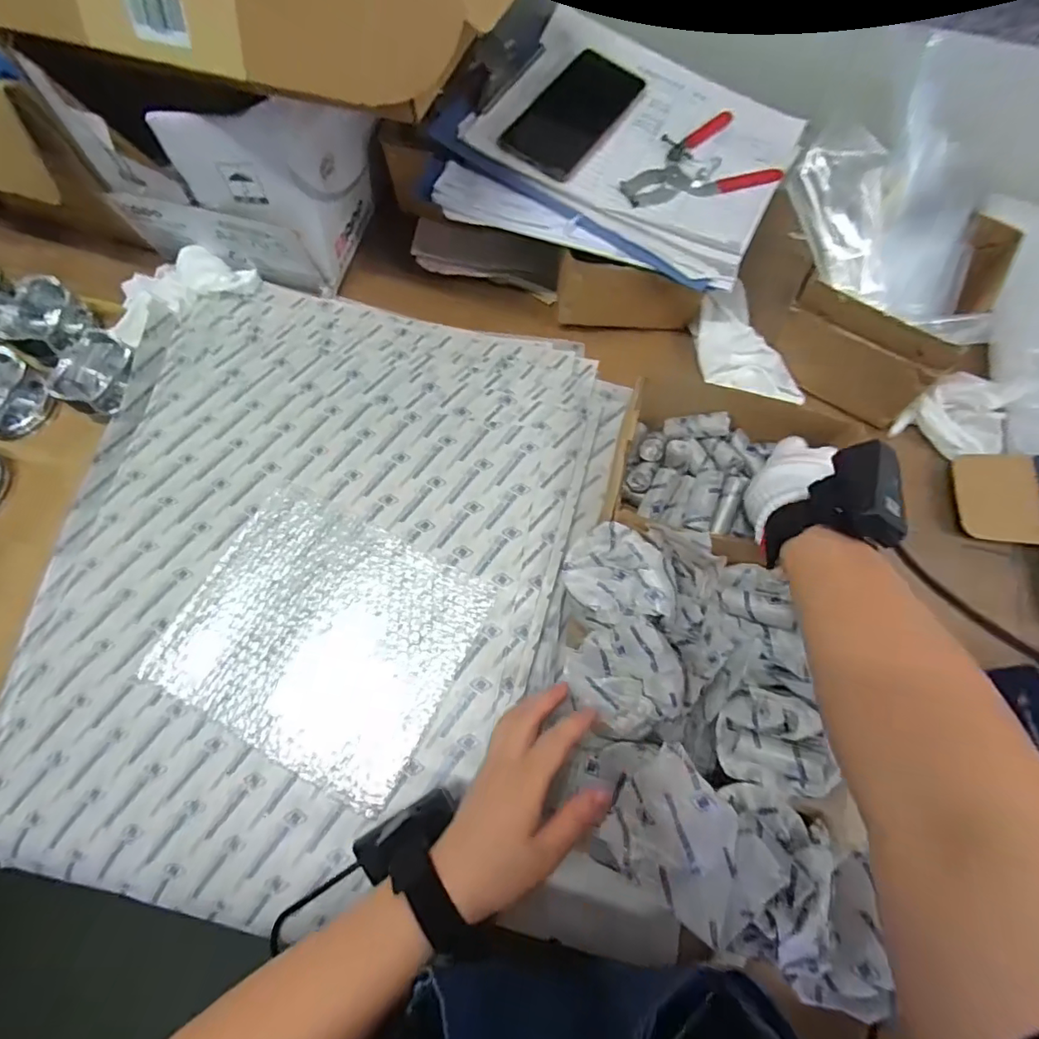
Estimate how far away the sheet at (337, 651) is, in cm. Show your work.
Edges: (204, 580), (438, 709)
Actual span across the line of sight ≈ 23.8 cm
Span in pixels = √((438 - 204)² + (709 - 580)²) = 267 px
Focal length ≈ 520 px
Distance = focal length × actual span / span in pixels = 520 × 23.8 / 267 = 46.4 cm
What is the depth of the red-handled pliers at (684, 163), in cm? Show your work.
Edges: (626, 201), (783, 170)
Actual span across the line of sight ≈ 15.8 cm
Span in pixels = √((783 - 626)² + (201 - 170)²) = 160 px
Distance = focal length × actual span / span in pixels = 520 × 15.8 / 160 = 51.4 cm
